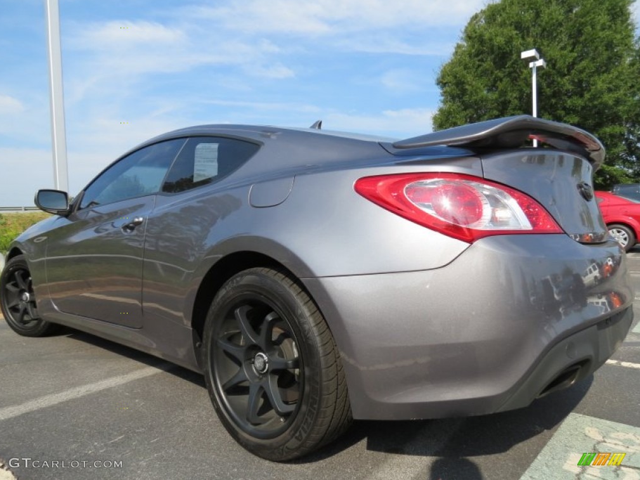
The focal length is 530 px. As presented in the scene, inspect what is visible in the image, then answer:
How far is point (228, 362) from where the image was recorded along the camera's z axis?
2386mm

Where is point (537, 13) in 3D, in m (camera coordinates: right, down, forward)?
(9.07, -9.44, 22.03)

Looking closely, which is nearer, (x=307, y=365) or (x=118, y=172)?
(x=307, y=365)

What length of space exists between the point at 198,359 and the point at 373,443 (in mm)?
913

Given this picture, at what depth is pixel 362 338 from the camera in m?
1.83

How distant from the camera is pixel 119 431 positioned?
8.13 ft

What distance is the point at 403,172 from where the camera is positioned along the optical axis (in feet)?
6.29

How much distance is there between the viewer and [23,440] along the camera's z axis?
2.40 metres

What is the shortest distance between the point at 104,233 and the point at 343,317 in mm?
1936

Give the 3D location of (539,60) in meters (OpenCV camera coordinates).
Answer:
(7.32, -5.99, 17.62)

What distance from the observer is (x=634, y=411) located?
2.67 meters

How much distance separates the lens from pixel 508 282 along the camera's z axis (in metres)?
1.73

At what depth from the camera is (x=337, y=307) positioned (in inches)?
73.5

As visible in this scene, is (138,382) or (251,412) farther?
(138,382)

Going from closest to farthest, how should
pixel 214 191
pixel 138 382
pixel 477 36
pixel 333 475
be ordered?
pixel 333 475 → pixel 214 191 → pixel 138 382 → pixel 477 36

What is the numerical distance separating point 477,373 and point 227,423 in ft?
3.75

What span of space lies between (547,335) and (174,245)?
172cm

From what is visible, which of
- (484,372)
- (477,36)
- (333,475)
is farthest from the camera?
(477,36)

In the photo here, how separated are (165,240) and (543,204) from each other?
1.77 meters

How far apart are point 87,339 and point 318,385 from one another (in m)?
3.02

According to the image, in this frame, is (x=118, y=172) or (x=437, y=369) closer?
(x=437, y=369)

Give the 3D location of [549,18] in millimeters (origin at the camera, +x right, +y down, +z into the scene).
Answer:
(9308, -9000, 21419)

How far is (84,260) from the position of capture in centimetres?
335
